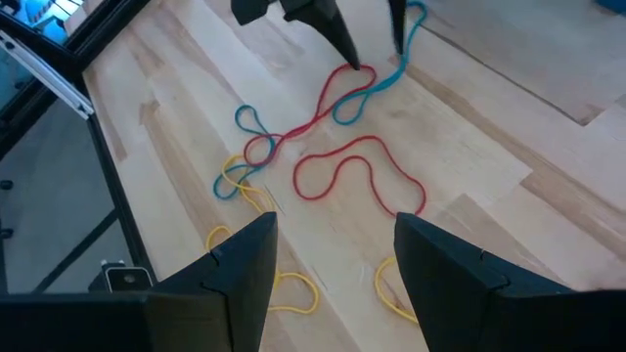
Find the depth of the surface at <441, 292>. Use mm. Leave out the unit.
77
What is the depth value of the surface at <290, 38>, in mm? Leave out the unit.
359
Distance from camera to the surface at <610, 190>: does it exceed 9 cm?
Yes
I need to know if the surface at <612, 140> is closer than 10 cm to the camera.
No
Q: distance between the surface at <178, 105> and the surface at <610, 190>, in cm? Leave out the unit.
42.2
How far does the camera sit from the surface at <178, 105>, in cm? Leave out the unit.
40.2
